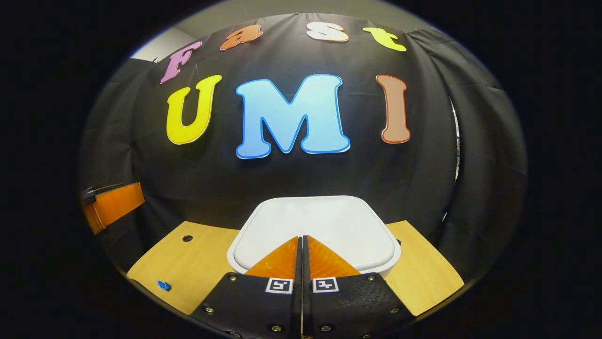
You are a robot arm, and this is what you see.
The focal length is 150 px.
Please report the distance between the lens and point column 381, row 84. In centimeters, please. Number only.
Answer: 35.6
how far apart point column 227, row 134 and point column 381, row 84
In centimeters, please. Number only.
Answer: 55.5
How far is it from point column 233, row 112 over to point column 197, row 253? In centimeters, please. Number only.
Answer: 61.2
